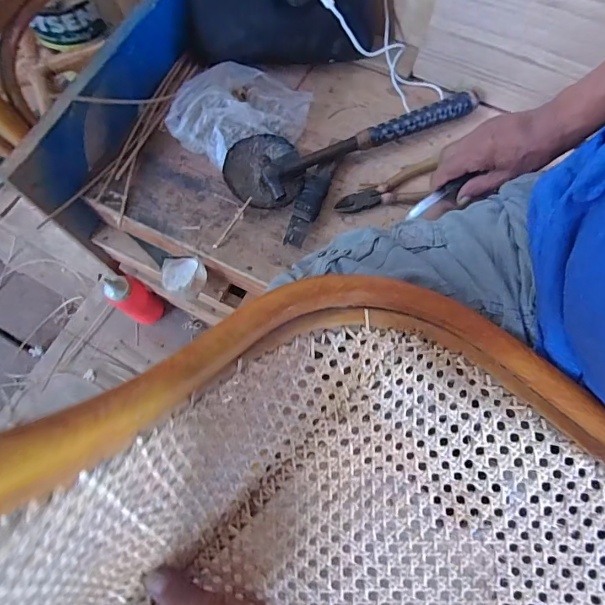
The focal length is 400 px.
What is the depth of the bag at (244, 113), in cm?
49.9
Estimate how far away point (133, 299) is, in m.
0.64
